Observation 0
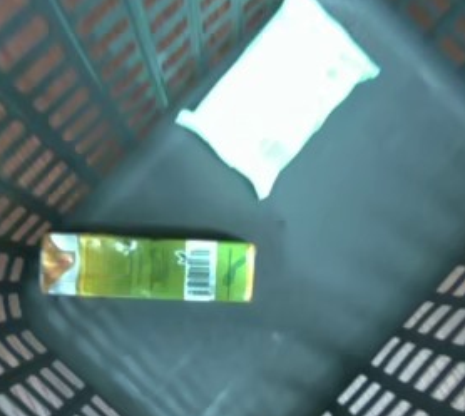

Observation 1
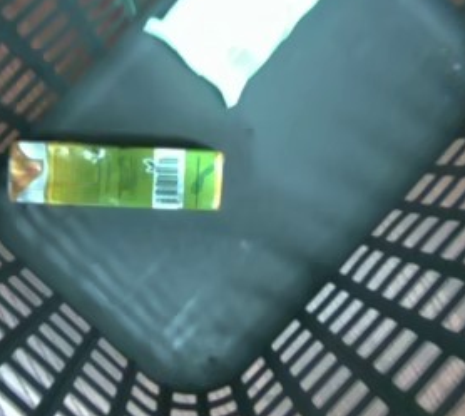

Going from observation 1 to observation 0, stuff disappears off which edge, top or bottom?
bottom
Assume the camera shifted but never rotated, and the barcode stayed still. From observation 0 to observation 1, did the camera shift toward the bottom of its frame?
yes
